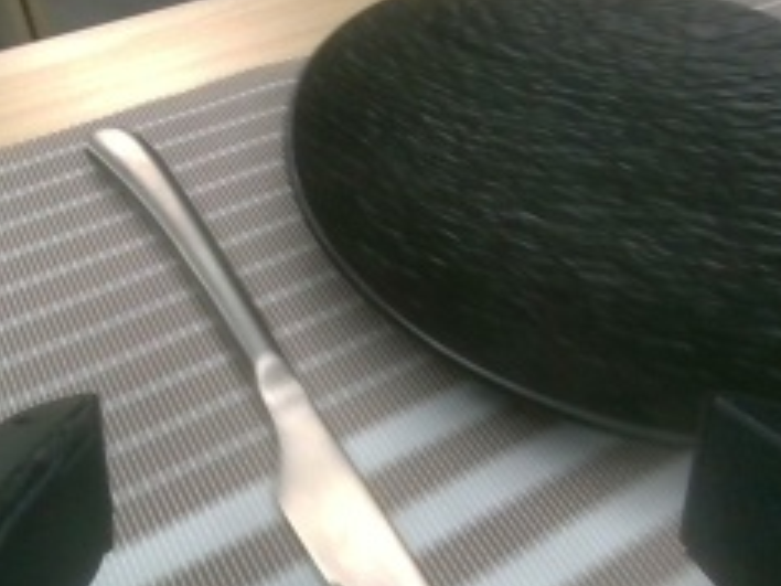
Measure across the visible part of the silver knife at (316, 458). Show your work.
Physical span ≈ 1.9 cm
Edge pixels: (275, 485), (339, 444)
Apparent span = √((339 − 275)² + (485 − 444)²) = 76 px
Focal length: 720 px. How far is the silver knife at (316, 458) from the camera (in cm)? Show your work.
Depth = focal length × physical span / apparent span = 720 × 1.9 / 76 = 18.0 cm
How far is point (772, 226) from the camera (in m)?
0.213
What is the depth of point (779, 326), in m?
0.191
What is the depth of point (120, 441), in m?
0.177
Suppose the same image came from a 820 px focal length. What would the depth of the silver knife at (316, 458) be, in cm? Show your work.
Depth = focal length × physical span / apparent span = 820 × 1.9 / 76 = 20.5 cm
